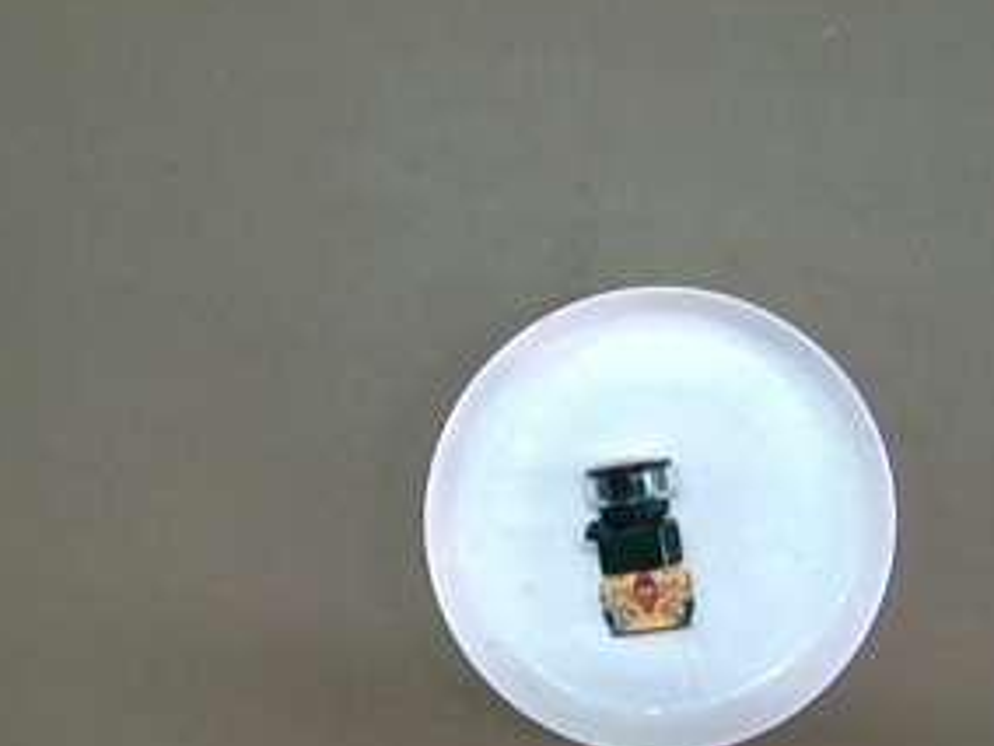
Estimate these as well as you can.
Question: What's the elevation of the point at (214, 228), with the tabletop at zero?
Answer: 0.0cm

